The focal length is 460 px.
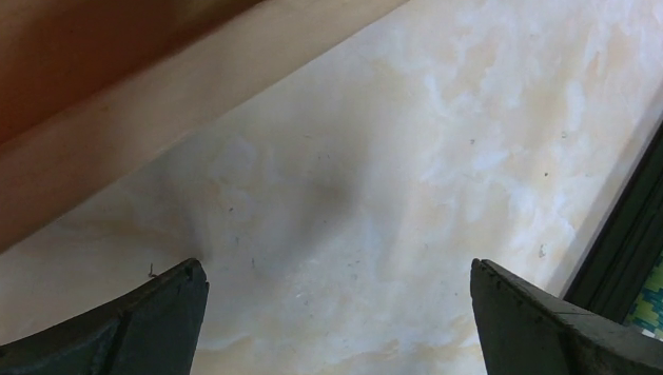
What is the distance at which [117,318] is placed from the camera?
93 mm

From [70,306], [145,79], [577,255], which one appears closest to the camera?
[145,79]

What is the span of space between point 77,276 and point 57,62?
0.206 ft

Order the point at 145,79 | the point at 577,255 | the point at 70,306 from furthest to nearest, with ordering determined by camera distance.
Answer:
the point at 577,255 > the point at 70,306 > the point at 145,79

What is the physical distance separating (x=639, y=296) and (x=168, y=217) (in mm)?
239

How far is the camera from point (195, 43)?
95 millimetres

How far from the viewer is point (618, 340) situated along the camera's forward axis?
0.263 feet

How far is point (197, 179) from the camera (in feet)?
0.497

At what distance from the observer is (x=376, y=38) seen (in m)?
0.174

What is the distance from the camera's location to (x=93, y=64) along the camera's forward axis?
130mm

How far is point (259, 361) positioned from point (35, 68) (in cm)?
12.2

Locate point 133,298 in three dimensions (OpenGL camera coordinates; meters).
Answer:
(-0.046, -0.026, -0.106)

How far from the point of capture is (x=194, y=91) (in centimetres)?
9.7

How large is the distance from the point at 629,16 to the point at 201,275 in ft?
0.830

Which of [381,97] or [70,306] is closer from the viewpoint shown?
[70,306]

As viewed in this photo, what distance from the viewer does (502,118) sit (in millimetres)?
211

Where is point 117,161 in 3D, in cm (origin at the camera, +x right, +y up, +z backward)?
(-4.3, 0.5, -9.2)

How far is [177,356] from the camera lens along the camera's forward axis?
4.75 inches

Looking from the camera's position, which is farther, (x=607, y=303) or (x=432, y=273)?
(x=607, y=303)

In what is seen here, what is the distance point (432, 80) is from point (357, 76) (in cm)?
3.6

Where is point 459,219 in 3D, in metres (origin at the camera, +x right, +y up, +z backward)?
(0.059, -0.015, -0.209)

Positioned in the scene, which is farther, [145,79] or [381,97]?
[381,97]

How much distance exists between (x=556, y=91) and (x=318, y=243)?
5.67 inches
